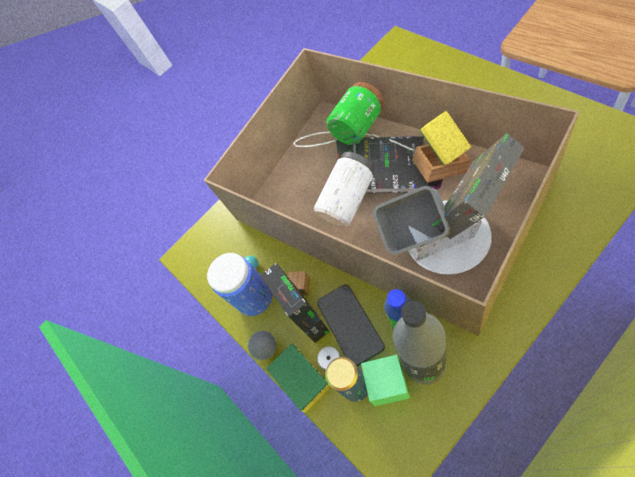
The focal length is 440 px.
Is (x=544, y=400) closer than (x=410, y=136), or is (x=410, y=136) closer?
(x=410, y=136)

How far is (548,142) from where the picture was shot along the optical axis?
0.869m

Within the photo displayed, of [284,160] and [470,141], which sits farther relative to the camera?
[284,160]

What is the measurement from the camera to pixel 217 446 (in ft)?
3.677

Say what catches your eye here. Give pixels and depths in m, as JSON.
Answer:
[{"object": "bottle", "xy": [421, 343], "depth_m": 0.610}, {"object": "jar", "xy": [239, 284], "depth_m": 0.822}, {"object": "box", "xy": [480, 186], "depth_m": 0.715}, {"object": "sponge", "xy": [445, 138], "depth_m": 0.892}]

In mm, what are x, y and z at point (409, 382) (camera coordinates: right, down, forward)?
(166, 261, 804)

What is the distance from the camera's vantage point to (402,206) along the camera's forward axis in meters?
0.827

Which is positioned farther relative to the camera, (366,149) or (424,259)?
(366,149)

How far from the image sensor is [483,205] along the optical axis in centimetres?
70.2

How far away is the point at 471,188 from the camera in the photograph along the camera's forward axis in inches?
28.03

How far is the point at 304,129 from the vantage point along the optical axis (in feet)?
3.768

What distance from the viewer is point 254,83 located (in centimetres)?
241.2

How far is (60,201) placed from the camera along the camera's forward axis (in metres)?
2.379

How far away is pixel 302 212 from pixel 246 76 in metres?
1.690

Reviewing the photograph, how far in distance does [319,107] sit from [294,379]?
0.699 meters

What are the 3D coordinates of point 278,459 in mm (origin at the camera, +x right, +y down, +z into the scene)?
(-129, 726, 1456)

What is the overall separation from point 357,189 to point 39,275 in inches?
76.71

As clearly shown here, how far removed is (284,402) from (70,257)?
1339mm
